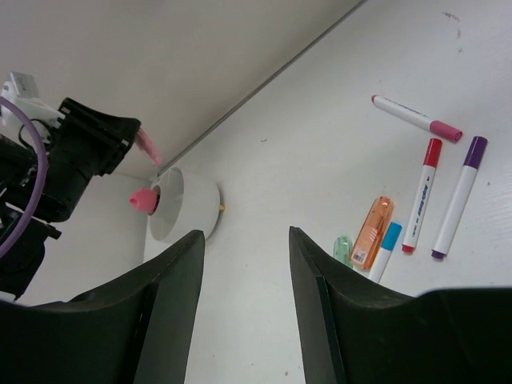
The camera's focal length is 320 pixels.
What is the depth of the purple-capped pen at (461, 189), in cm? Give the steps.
True size ≈ 12.3 cm
Endpoints: (437, 258), (481, 136)
Apparent size = sqrt((481 - 437)^2 + (258 - 136)^2) = 130 px
Depth = focal length * true size / apparent size = 320 * 12.3 / 130 = 30.3 cm
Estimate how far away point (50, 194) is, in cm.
34.5
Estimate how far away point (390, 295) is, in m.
0.07
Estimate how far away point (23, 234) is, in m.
0.32
